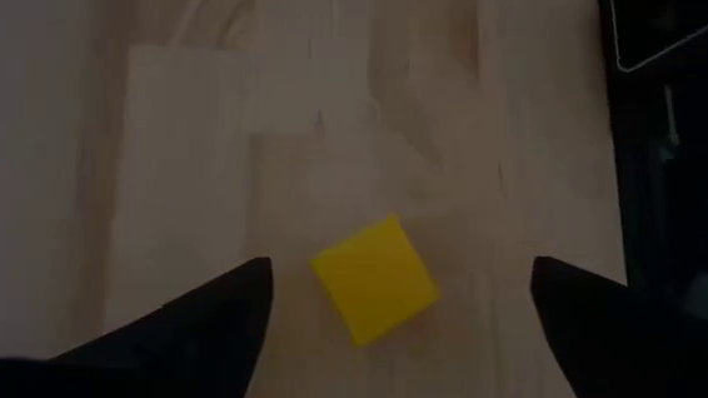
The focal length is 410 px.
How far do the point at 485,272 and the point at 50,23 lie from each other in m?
0.195

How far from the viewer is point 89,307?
0.146m

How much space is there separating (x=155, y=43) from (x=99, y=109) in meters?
0.034

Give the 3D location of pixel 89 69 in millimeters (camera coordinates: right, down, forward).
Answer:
(-102, -50, 160)

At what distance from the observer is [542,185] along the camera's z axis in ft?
0.538

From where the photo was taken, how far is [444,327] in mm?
152

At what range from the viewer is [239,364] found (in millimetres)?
86

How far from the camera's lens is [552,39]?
0.175 metres

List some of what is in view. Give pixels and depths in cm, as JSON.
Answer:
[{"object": "yellow cube", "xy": [375, 279], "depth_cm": 12.8}]

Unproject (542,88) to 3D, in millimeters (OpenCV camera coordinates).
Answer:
(81, -48, 171)

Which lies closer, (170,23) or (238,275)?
(238,275)

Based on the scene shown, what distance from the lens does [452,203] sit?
0.526 feet

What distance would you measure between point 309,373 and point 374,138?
0.093m

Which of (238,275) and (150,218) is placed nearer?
(238,275)

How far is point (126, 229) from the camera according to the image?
15.1cm

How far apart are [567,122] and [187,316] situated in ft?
0.539

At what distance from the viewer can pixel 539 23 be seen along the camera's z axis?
0.176 meters
